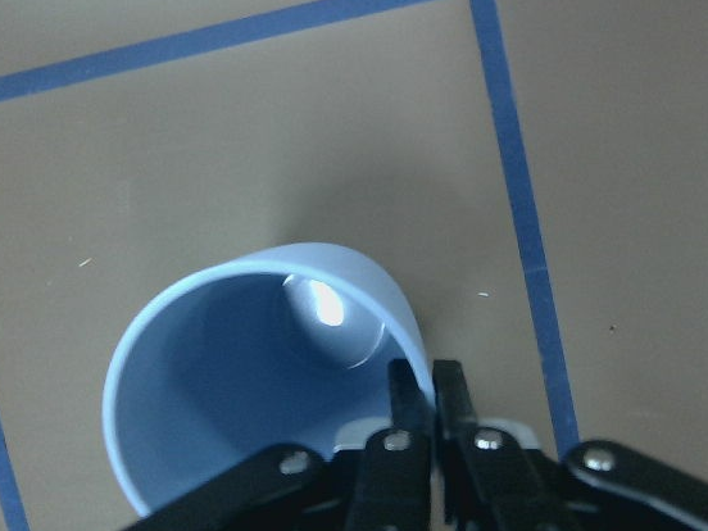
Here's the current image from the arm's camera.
Along the camera's viewing axis, point (118, 76) is twenty-four centimetres out.
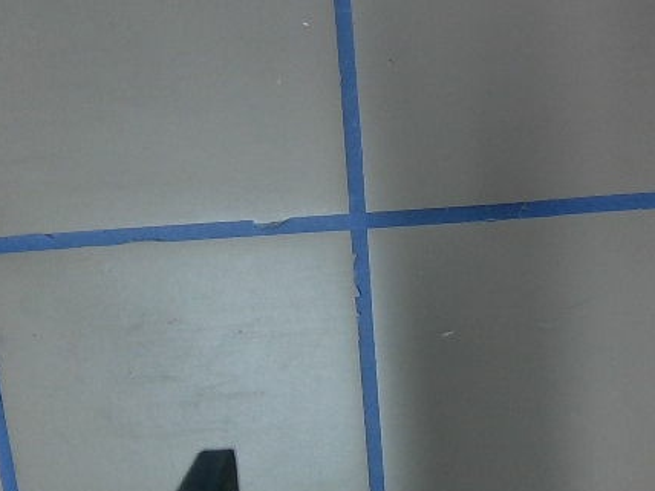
Along the camera's viewing axis, point (68, 451) is forty-seven centimetres out.
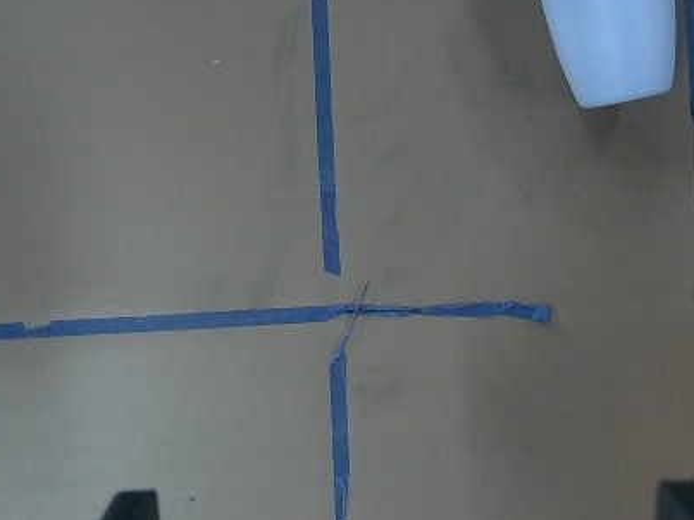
Along the camera's viewing axis, point (298, 54) is forty-nine centimetres out.
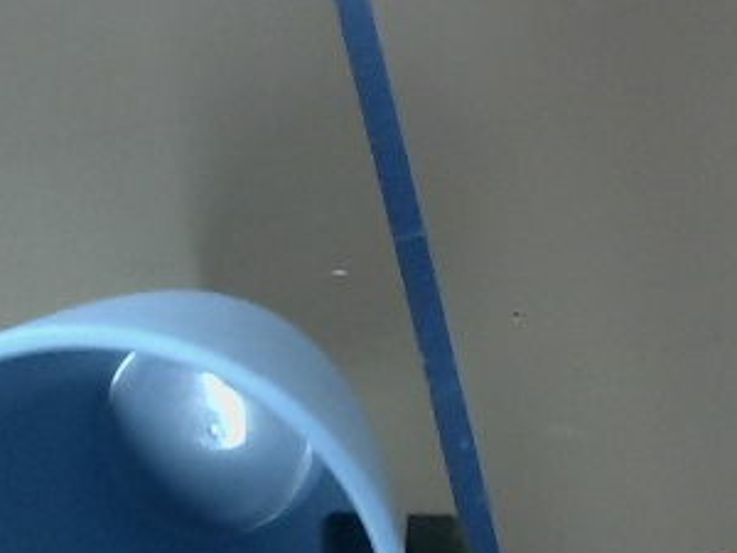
Along the camera's viewing axis, point (465, 35) is thirty-three centimetres out.
